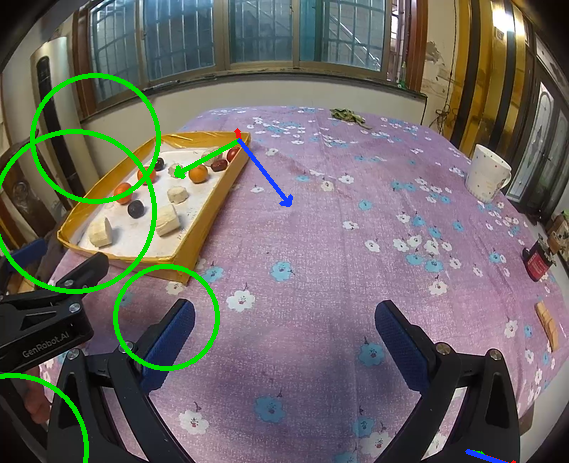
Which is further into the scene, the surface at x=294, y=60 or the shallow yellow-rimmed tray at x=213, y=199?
surface at x=294, y=60
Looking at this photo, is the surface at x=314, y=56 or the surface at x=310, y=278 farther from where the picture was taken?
surface at x=314, y=56
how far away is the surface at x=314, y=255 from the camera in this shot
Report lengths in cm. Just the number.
22.7
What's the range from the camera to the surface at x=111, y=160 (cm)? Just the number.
138.9
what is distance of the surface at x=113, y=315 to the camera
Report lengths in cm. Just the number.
16.5
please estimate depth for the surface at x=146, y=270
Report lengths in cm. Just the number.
18.8
